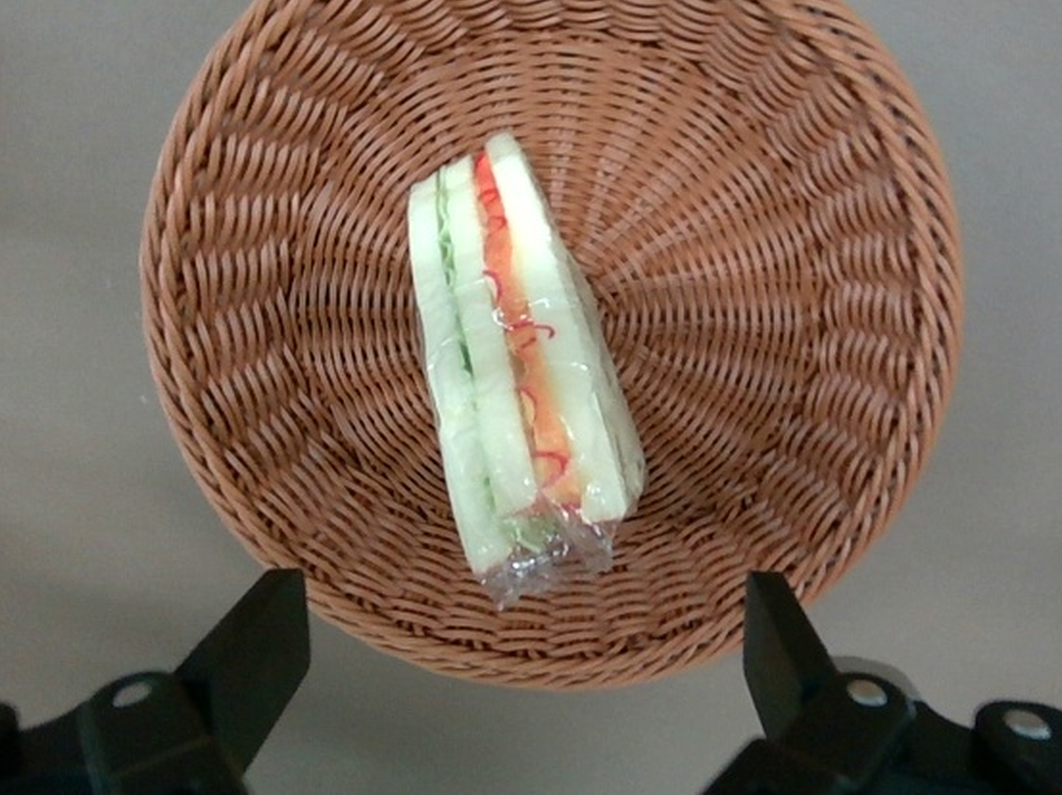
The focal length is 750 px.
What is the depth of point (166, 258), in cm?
26.0
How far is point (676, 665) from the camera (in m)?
0.293
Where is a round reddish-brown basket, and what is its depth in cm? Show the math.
Location: (728, 143)
Endpoints: (144, 285), (959, 285)
Apparent span = 959 - 144 = 815 px
Real span ≈ 28.6 cm
Distance = focal length · real span / apparent span = 750 · 28.6 / 815 = 26.3 cm
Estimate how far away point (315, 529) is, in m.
0.301
